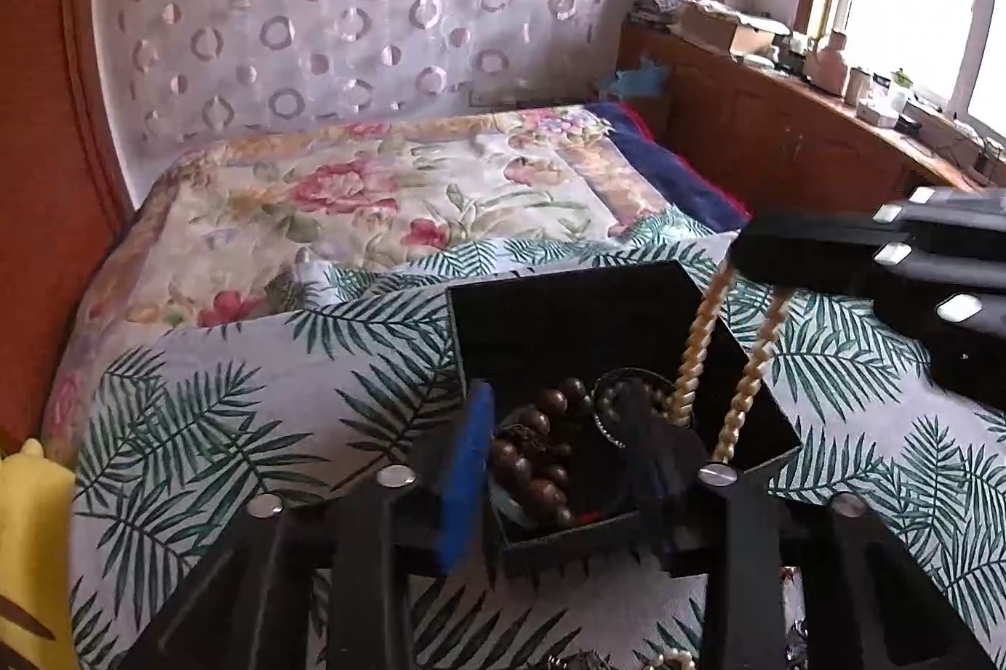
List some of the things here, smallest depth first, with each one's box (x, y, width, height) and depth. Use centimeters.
1. black box: [447, 262, 353, 314], 22.8 cm
2. floral blanket: [42, 106, 624, 356], 67.4 cm
3. pink bottle: [804, 31, 46, 67], 126.7 cm
4. cardboard box: [676, 2, 111, 53], 142.9 cm

